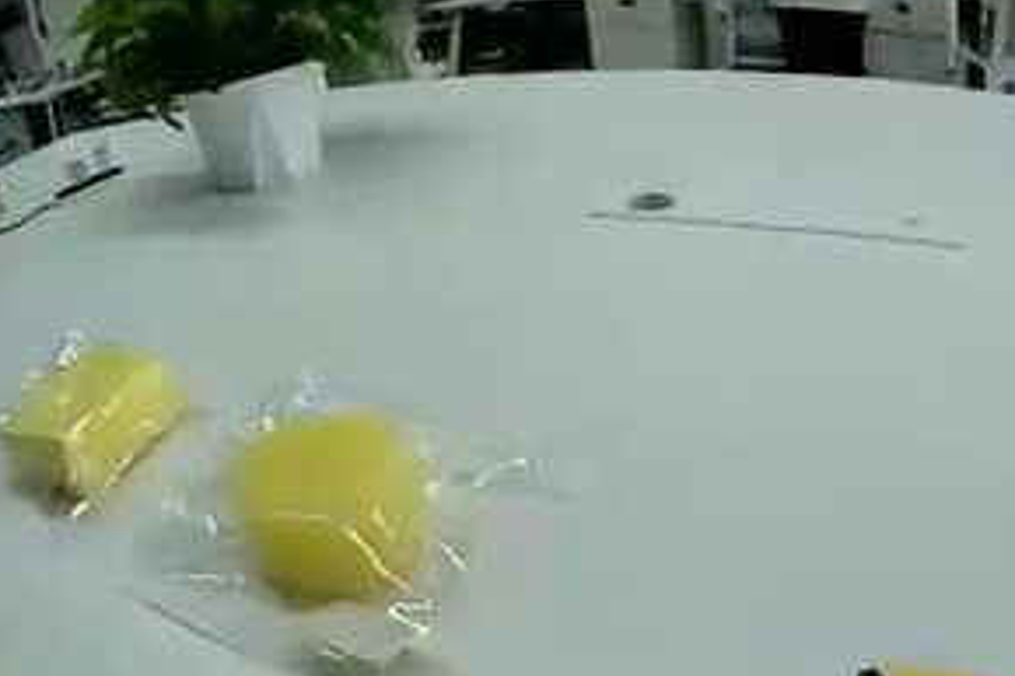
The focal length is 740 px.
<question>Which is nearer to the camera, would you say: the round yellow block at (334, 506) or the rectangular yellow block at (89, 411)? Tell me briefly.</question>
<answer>The round yellow block, by the look of it.</answer>
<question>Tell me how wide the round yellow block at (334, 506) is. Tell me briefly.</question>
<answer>About 8.0cm across.</answer>
